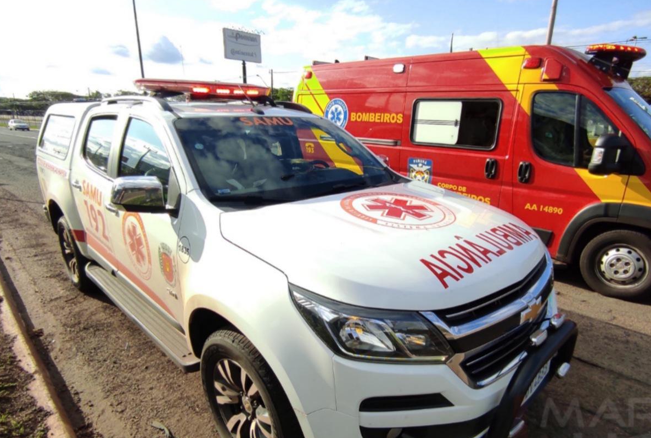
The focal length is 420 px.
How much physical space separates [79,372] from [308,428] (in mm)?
2218

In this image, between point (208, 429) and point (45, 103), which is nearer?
point (208, 429)

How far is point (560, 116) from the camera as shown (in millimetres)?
4342

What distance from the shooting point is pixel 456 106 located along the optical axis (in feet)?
17.0

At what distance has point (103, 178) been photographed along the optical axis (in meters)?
3.38

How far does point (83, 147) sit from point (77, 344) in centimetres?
169

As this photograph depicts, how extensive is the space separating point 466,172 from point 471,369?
3808 millimetres

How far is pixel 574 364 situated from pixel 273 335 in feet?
8.13

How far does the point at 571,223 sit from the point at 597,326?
1.19 metres

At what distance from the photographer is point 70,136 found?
417 cm

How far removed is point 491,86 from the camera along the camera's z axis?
15.9 ft

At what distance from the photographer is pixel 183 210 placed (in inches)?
93.2

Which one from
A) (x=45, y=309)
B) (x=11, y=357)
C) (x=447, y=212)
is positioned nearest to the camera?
(x=447, y=212)

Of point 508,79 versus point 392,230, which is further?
point 508,79

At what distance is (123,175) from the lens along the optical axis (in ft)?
10.1

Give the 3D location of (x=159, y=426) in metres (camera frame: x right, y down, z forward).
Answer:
(-0.98, 1.24, 2.52)

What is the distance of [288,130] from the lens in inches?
120

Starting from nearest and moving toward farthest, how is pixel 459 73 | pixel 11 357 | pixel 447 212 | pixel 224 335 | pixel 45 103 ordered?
pixel 224 335
pixel 447 212
pixel 11 357
pixel 459 73
pixel 45 103

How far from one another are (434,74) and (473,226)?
147 inches

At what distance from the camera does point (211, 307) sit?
2019 mm

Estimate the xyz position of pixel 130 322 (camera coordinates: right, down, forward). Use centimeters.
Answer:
(-170, 91, 379)

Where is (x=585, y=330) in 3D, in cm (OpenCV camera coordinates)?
(225, 96, 346)
